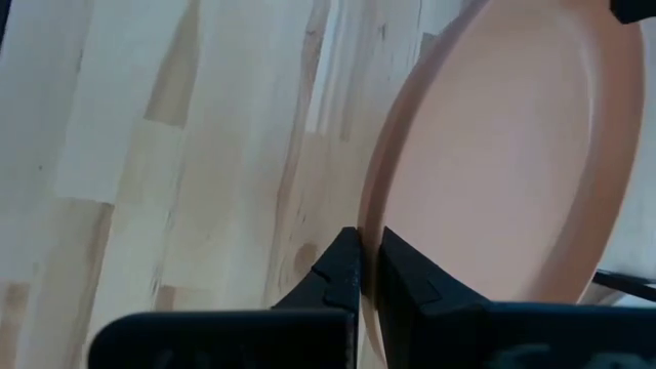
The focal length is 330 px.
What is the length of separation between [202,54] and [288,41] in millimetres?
71

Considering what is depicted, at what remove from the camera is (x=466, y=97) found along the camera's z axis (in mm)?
114

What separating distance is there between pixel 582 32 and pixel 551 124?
0.038 meters

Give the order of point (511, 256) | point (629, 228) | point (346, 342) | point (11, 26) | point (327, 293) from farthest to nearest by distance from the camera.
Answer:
point (629, 228) → point (11, 26) → point (511, 256) → point (327, 293) → point (346, 342)

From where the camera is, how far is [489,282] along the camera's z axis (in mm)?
150

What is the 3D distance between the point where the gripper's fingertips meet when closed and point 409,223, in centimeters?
1.7

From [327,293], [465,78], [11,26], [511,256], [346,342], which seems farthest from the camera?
[11,26]

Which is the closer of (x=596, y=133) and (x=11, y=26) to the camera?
(x=596, y=133)

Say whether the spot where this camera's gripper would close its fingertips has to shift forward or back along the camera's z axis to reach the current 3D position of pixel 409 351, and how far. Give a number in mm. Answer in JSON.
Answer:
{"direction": "back", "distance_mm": 43}

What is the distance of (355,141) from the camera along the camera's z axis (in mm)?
293

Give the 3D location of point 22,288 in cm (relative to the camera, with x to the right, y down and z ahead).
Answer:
(-23.3, 7.7, 24.6)

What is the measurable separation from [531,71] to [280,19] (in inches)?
8.50

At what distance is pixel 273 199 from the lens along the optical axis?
280 millimetres

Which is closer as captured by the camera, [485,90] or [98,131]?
[485,90]

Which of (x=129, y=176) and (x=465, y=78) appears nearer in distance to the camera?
(x=465, y=78)

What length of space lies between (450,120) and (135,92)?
0.817ft

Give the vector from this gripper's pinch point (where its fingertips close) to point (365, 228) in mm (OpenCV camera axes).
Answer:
(-2, -7, -17)

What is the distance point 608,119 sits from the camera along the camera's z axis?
0.164 meters

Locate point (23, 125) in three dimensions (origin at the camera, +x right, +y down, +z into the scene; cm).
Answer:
(-23.1, -4.4, 24.4)

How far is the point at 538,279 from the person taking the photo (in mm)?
168

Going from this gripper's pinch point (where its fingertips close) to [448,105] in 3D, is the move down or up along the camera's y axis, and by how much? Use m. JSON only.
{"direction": "up", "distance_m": 0.045}

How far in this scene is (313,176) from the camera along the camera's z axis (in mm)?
286

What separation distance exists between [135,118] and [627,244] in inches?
19.29

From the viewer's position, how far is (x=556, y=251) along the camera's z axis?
0.564 feet

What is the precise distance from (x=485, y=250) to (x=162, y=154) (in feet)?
0.790

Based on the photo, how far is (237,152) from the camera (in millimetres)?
274

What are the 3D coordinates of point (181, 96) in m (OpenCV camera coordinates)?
(-0.123, -0.071, 0.265)
